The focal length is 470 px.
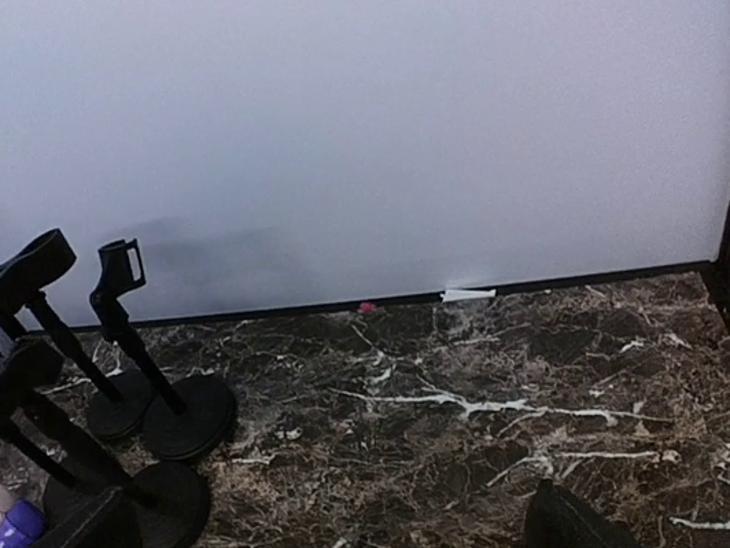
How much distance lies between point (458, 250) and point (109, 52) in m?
0.44

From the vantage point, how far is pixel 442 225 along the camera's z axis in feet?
1.65

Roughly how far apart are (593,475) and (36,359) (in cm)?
42.3

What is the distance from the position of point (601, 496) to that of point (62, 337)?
540mm

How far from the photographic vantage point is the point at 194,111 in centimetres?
45.0

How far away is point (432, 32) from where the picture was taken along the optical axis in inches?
14.77

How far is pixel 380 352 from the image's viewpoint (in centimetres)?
49.4

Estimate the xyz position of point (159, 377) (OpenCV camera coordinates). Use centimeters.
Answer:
(-20.6, 10.4, 43.4)

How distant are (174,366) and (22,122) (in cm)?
38.2

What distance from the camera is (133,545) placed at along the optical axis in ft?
0.28

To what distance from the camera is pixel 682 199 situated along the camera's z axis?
434 mm

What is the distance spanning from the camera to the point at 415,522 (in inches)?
13.35

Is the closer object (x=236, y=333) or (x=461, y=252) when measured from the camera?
(x=461, y=252)

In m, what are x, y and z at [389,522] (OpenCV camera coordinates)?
(0.022, 0.201, 0.345)

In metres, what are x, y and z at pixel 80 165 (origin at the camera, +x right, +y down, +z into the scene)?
(-0.358, -0.140, 0.508)

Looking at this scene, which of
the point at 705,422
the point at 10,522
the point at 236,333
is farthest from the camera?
the point at 236,333

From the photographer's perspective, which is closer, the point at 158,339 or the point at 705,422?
the point at 705,422

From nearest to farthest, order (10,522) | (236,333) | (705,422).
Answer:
(705,422) < (10,522) < (236,333)

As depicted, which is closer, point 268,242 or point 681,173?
point 681,173

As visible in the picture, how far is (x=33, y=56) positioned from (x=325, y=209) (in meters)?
0.40

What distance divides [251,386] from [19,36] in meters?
0.50

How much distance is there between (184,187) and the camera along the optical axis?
513 mm

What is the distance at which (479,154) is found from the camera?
0.45 meters
